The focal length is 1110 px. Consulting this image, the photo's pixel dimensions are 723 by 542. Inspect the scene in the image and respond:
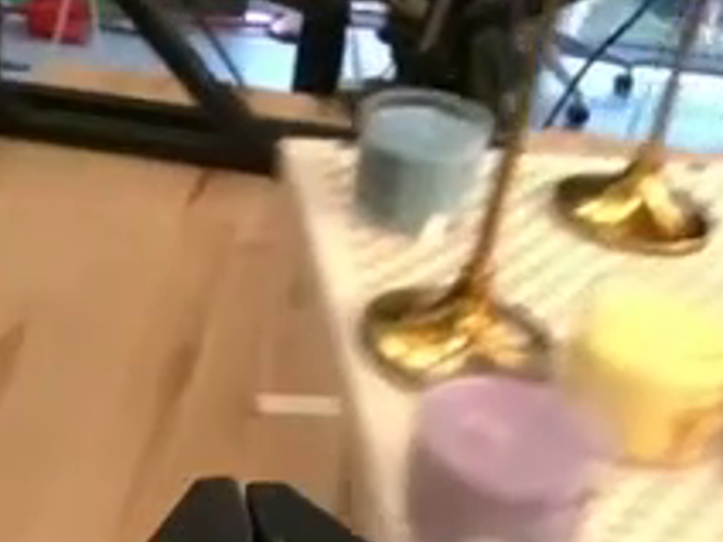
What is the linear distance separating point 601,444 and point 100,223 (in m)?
0.525

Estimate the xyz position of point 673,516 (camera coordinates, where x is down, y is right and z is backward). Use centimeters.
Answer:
(7.1, 8.8, -33.5)

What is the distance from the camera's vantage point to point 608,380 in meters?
0.349

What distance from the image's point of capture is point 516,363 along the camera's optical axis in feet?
1.240

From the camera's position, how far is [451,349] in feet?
1.221

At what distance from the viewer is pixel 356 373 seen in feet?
1.224

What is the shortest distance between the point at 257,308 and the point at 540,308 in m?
0.293

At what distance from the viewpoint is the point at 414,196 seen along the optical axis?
1.495 feet

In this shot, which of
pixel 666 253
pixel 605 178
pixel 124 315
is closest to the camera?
pixel 666 253

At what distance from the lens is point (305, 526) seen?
9.2 centimetres

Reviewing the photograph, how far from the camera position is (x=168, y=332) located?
0.655 meters

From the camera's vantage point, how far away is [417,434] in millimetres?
297

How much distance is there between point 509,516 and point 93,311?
42.6 centimetres

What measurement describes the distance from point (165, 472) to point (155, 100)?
0.460 meters

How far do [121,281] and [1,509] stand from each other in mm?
227

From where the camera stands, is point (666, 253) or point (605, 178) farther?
point (605, 178)

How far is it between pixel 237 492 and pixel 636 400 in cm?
26.1

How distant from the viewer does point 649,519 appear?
0.333 m

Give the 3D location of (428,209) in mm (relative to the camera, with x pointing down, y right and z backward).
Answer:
(-24, 24, -459)

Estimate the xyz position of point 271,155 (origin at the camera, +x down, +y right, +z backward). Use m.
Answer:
(-0.089, -0.072, -0.856)

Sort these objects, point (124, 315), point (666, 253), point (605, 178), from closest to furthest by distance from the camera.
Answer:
point (666, 253) < point (605, 178) < point (124, 315)
